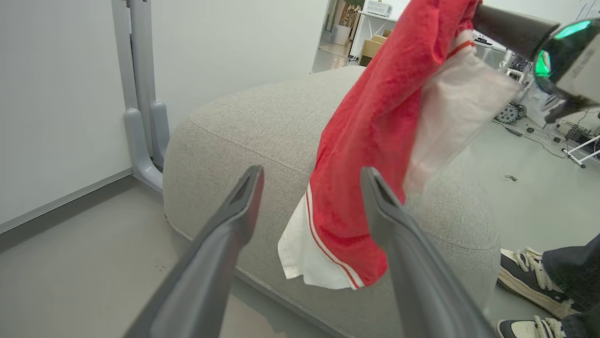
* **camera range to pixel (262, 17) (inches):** 32.7
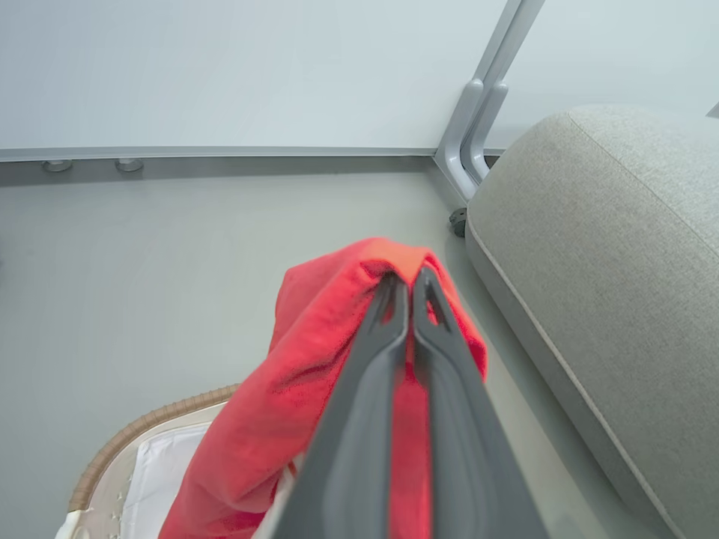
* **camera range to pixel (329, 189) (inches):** 28.2
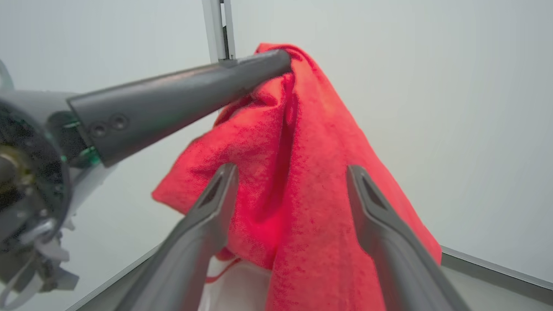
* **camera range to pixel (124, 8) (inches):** 20.1
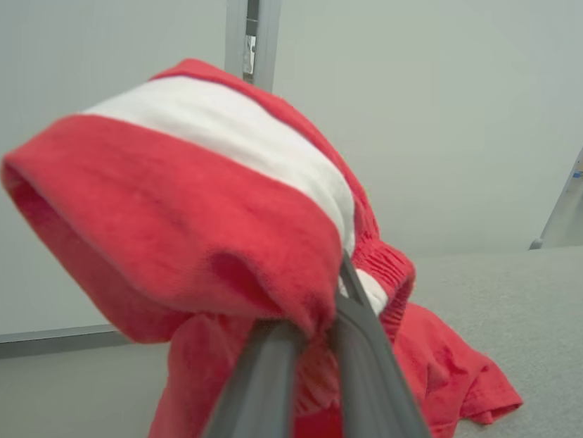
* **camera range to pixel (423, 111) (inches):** 30.1
